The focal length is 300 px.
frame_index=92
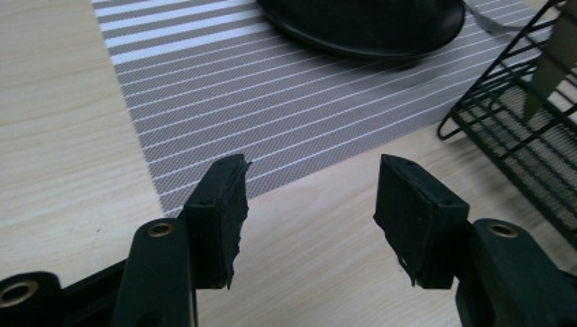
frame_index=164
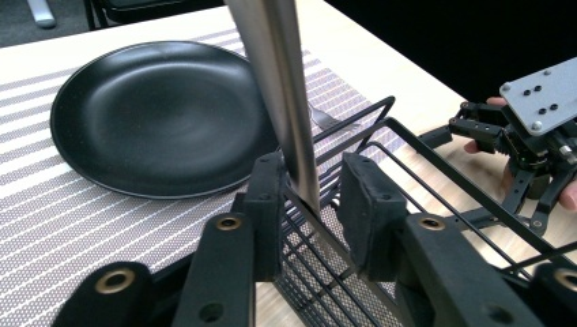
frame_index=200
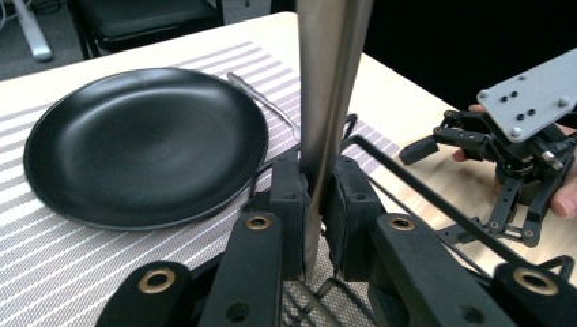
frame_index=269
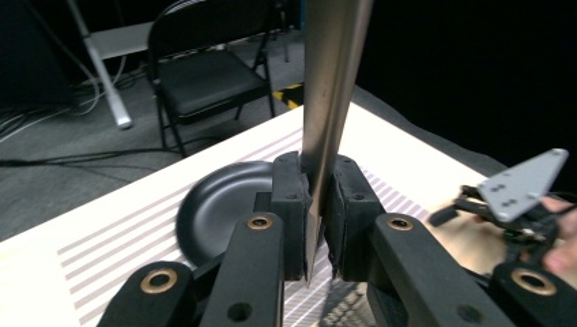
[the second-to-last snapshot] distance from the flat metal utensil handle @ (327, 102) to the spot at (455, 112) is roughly 28.9 centimeters
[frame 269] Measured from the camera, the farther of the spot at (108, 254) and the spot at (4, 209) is the spot at (4, 209).
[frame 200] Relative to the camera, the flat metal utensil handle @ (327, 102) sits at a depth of 7.3 centimeters.
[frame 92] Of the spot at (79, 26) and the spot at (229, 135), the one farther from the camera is the spot at (79, 26).
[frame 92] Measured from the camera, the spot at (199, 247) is 7.6 centimeters away.
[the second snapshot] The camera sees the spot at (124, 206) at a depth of 23.9 centimeters.
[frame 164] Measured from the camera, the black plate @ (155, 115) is 29.2 centimeters away.
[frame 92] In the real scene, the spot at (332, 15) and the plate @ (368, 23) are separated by 3.5 centimeters, point to point.
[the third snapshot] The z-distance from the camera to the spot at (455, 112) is 30.7 centimeters.
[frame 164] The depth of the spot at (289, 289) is 22.0 centimeters.
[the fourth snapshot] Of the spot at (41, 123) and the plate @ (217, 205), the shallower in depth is the plate @ (217, 205).
